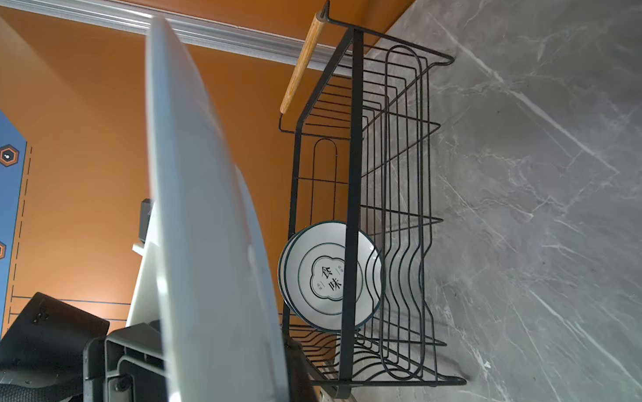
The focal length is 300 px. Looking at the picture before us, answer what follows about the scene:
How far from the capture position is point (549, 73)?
32.1 centimetres

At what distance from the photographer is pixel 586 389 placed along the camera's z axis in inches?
10.47

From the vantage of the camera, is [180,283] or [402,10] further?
[402,10]

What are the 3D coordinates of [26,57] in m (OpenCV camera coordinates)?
(-0.655, -0.301, 0.557)

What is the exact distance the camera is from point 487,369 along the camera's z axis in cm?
34.5

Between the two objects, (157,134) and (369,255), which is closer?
(157,134)

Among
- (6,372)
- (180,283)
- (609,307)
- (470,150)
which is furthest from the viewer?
(470,150)

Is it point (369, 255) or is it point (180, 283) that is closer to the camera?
point (180, 283)

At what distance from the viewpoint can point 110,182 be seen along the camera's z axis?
0.612 metres

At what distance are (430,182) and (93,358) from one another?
437 millimetres

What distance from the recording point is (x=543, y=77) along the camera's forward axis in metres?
0.326

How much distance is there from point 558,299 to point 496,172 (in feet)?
0.429

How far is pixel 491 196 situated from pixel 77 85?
2.667ft

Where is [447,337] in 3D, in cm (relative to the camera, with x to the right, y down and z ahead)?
(15.3, 15.9, 40.0)

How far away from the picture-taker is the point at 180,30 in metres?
0.655

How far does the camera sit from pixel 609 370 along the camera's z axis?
0.255 m

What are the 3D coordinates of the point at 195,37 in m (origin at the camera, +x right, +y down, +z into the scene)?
(-0.305, -0.371, 0.671)

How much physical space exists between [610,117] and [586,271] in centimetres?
11.5

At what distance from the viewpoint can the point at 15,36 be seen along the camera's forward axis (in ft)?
1.805

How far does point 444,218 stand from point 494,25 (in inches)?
8.89

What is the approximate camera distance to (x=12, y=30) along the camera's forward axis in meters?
0.549

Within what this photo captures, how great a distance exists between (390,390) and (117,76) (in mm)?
817

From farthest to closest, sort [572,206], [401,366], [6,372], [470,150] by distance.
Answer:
[401,366] > [470,150] > [572,206] > [6,372]
